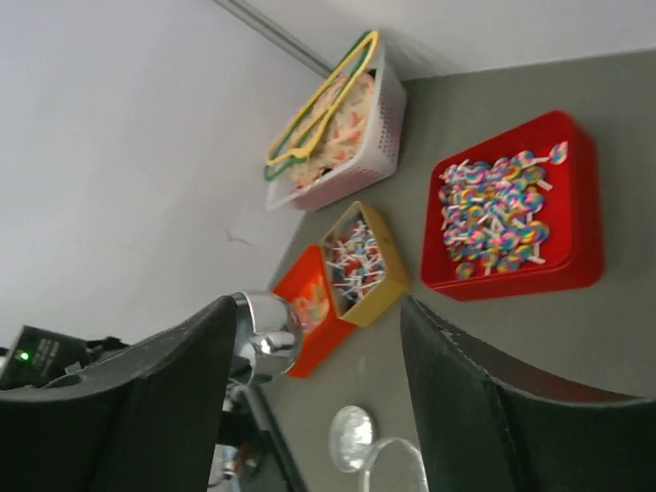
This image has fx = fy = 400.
<question>The red tray near (572,251) — how wide is it in reality? Roughly is fine. Don't use digits.</question>
<answer>twenty centimetres</answer>
<question>How far does the camera sit from the red tray near (572,251)? Roughly is fine. Don't use digits.</question>
<answer>thirty-six centimetres</answer>
